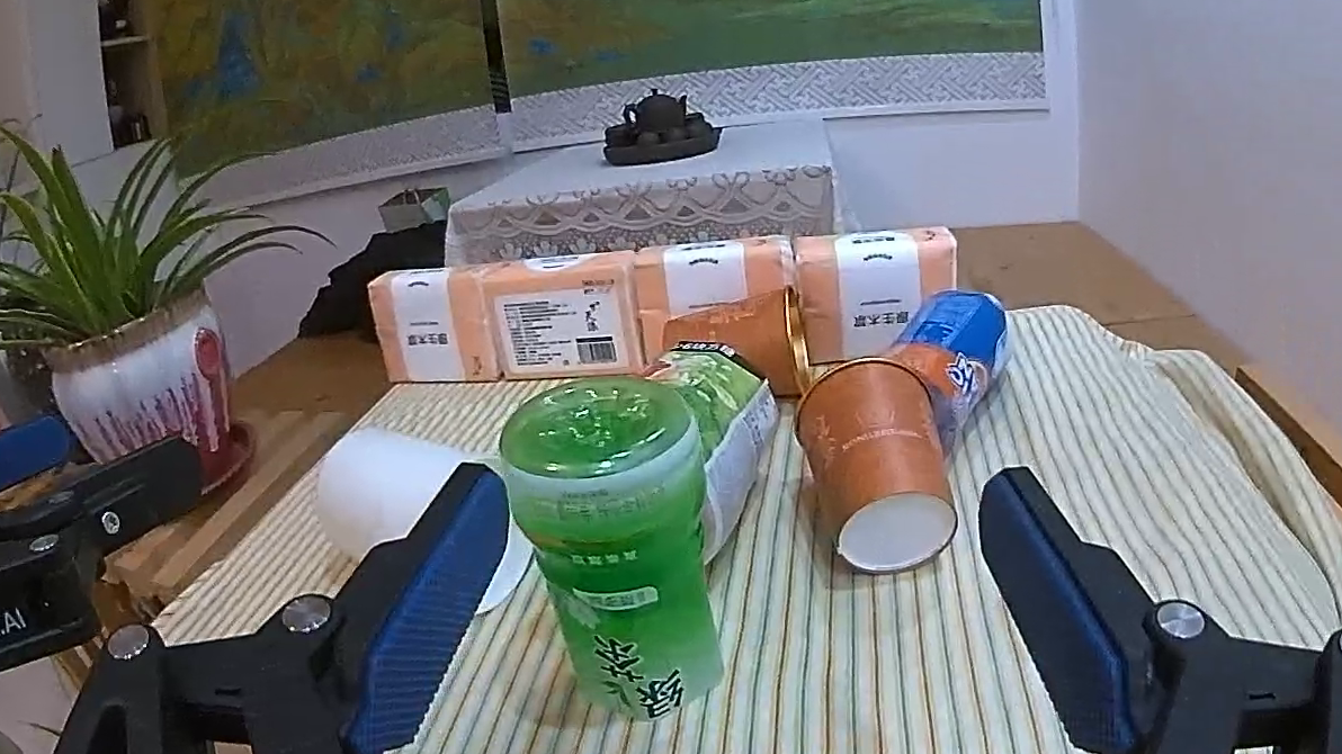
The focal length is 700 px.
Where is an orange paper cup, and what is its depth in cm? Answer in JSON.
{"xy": [865, 430], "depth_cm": 29.7}
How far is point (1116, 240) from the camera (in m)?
1.537
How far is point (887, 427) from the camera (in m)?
0.296
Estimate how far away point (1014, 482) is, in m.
0.103
